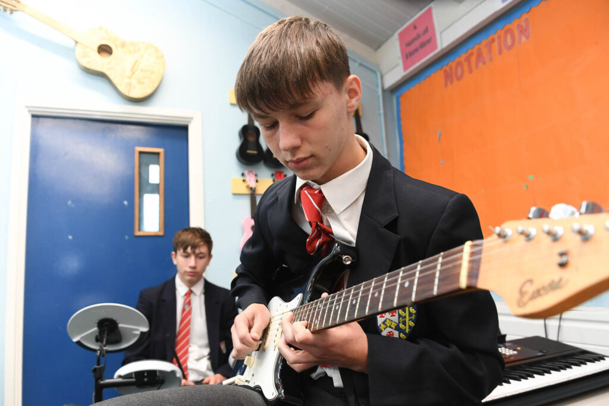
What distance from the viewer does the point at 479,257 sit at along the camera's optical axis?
499 millimetres

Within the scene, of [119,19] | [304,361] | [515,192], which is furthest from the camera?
[119,19]

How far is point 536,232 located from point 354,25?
2.81 m

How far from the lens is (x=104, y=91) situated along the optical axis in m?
2.49

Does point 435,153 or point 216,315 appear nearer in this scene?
point 216,315

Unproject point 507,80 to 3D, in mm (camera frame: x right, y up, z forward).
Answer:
(1057, 639, 2166)

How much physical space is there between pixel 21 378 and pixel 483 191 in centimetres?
263

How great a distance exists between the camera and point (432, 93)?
267 cm

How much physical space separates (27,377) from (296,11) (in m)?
2.81

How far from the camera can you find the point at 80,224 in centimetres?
243

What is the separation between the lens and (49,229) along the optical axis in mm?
2359

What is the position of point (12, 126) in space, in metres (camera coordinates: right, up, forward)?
(-1.63, 0.42, 2.32)

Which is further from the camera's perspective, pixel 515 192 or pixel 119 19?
pixel 119 19

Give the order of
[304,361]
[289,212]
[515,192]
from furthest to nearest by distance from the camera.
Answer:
[515,192]
[289,212]
[304,361]

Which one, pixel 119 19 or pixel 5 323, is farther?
pixel 119 19

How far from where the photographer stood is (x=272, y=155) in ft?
9.06

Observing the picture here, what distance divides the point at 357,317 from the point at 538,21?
2.02 meters

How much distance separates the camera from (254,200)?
268 centimetres

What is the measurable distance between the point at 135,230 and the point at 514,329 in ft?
7.00

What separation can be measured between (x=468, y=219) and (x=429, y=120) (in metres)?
2.08

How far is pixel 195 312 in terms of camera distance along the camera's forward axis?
88.4 inches

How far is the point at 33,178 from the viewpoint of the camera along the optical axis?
2.37 meters

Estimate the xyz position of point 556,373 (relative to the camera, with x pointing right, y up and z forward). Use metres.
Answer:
(0.72, -0.49, 1.18)
